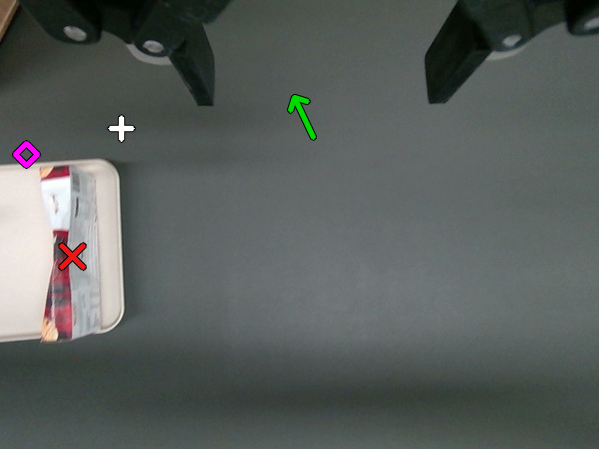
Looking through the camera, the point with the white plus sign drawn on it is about 58.3 centimeters away.
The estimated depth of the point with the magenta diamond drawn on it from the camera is 57.2 centimeters.
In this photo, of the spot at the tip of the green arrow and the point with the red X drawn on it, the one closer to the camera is the point with the red X drawn on it.
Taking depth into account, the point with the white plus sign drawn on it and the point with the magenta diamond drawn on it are 15.2 centimeters apart.
